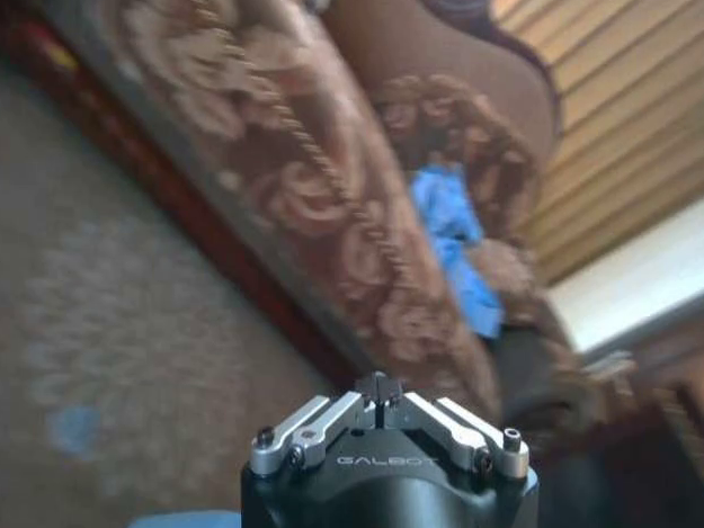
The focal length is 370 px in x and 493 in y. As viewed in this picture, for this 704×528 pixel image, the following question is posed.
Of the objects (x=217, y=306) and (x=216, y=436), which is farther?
(x=217, y=306)

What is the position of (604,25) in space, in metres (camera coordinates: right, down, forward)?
(1.475, -1.046, 2.095)

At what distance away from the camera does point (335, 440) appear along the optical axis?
0.485 feet

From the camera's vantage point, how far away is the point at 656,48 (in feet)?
7.111

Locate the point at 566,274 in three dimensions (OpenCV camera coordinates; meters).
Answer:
(1.880, 0.066, 3.154)

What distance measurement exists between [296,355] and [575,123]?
2286mm

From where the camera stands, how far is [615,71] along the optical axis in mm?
2228

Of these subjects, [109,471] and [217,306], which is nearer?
[109,471]

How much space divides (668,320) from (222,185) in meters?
2.515

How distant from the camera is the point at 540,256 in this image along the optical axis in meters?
3.040

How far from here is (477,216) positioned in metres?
1.540

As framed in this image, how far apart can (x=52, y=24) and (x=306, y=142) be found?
42.7 cm

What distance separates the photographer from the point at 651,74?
2.242m

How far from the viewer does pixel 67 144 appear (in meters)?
0.731

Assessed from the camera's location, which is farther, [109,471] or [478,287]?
[478,287]

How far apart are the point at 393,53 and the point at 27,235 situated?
1197 mm

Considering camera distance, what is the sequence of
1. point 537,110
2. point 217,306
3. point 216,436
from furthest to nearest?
point 537,110 > point 217,306 > point 216,436

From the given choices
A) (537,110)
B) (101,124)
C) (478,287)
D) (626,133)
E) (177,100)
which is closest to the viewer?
(177,100)

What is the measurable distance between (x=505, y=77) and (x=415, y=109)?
1.942 ft

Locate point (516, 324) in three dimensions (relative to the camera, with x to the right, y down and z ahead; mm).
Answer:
(588, 162, 1288)

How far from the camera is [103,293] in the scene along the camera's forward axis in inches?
27.04

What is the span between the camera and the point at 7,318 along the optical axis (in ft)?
1.809
